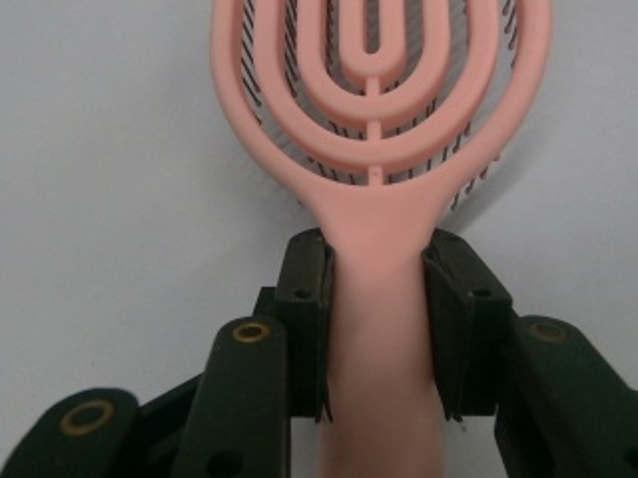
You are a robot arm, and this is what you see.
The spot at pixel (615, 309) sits 10.6 centimeters from the camera.
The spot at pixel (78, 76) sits 14.1 centimeters from the camera.
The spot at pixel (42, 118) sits 13.8 centimeters from the camera.
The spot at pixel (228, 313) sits 11.6 centimeters from the camera.
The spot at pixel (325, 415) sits 8.0 centimeters from the camera.
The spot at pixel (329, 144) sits 8.2 centimeters from the camera.
